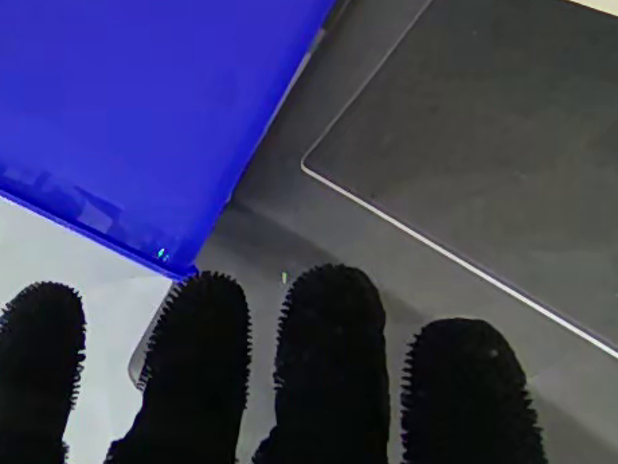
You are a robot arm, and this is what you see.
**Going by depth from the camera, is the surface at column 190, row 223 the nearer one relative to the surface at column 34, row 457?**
no

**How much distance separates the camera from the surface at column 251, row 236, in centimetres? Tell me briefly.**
Estimated at 56.0 cm.

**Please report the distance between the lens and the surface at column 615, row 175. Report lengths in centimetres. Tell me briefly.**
Roughly 48.9 cm from the viewpoint.

